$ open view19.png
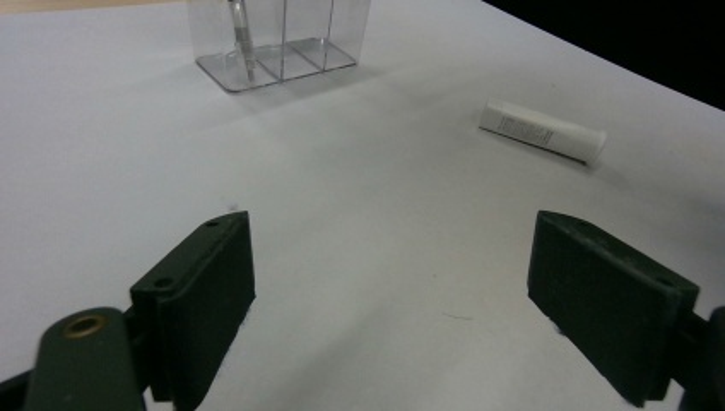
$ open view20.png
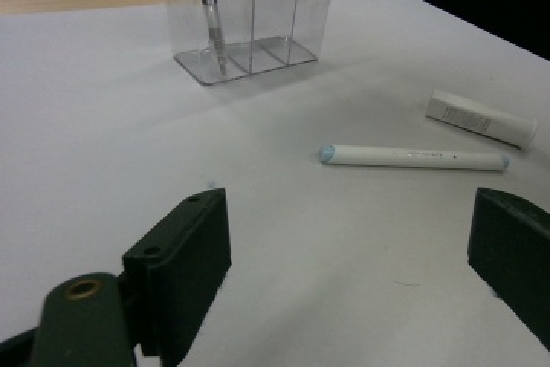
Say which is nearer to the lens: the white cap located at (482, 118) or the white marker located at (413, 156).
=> The white marker.
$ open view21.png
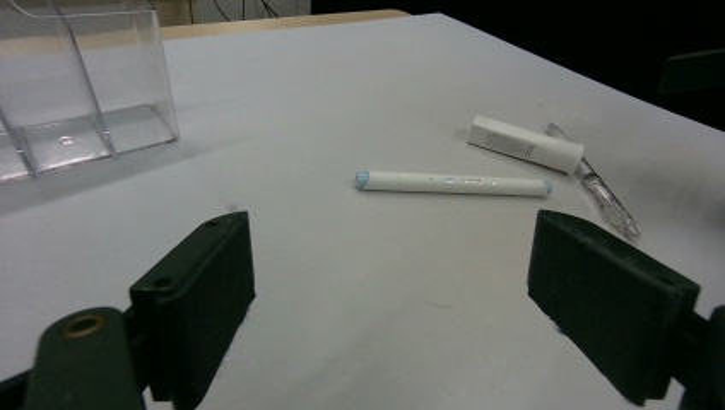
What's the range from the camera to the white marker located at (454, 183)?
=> 25.9 cm.
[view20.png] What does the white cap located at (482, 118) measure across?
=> 2.3 cm.
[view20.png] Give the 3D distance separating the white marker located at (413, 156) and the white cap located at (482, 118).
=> 9.0 cm.
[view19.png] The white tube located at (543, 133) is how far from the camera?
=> 27.7 cm.
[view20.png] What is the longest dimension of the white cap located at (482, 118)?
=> 8.9 cm.
